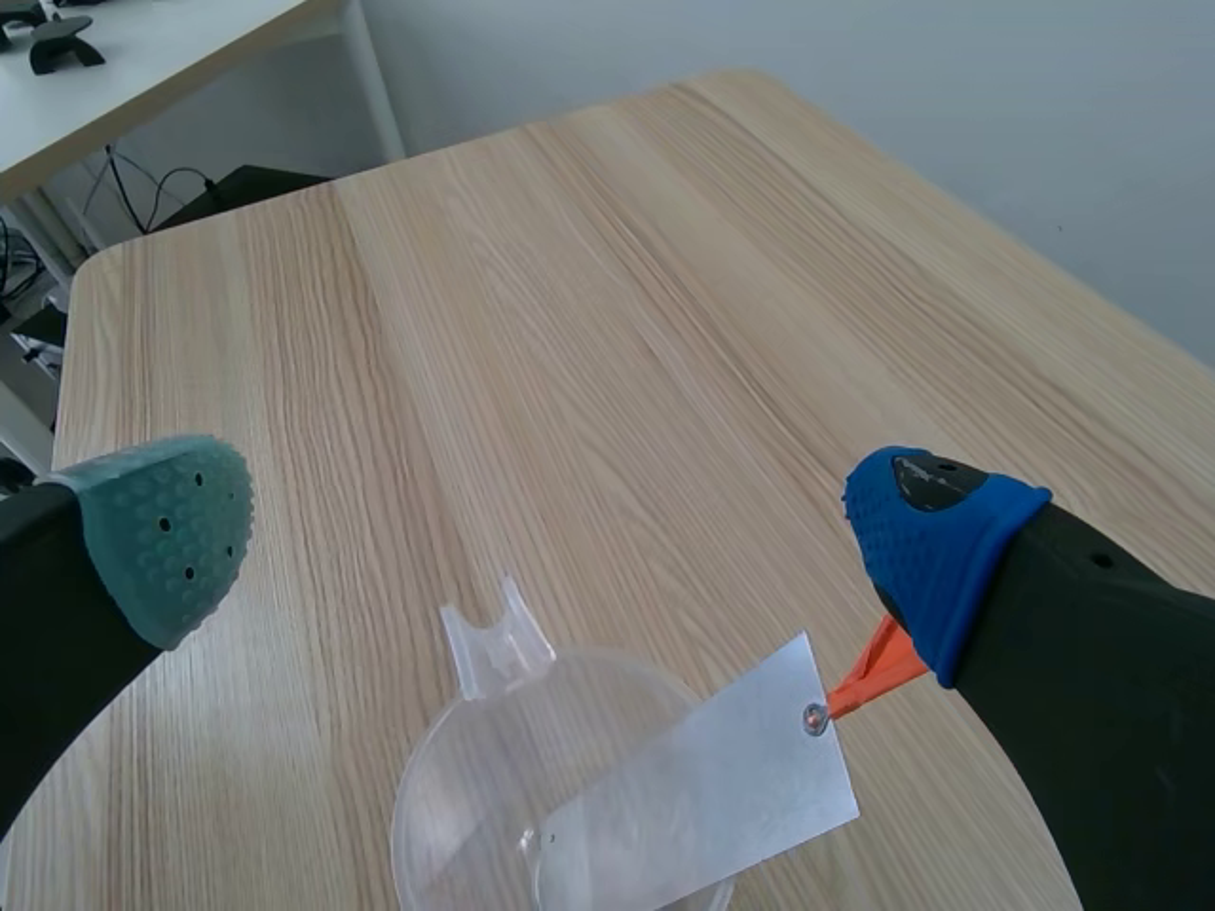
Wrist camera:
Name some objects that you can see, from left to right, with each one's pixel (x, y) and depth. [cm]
- black plastic part: [56, 40], 78.8 cm
- black plastic part: [67, 650], 8.0 cm
- white desk: [156, 52], 80.4 cm
- clear plastic bowl: [530, 727], 30.3 cm
- black plastic part: [929, 483], 9.6 cm
- black plastic part: [1094, 674], 7.2 cm

